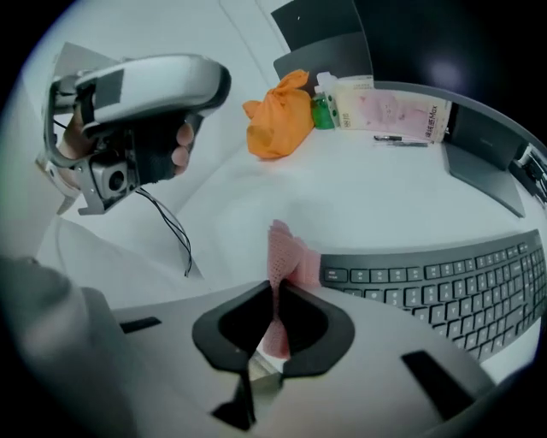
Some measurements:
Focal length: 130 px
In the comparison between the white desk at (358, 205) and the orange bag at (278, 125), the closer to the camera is the white desk.
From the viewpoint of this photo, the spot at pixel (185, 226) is 0.359 m away.
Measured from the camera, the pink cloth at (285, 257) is 0.101 m away.
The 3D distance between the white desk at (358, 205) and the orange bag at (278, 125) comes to 0.257 m.
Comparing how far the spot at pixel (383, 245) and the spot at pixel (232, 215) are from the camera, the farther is the spot at pixel (232, 215).
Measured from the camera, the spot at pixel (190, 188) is 0.478 m away.
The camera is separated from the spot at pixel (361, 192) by 0.179 m.
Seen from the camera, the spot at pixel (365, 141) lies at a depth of 0.242 m.
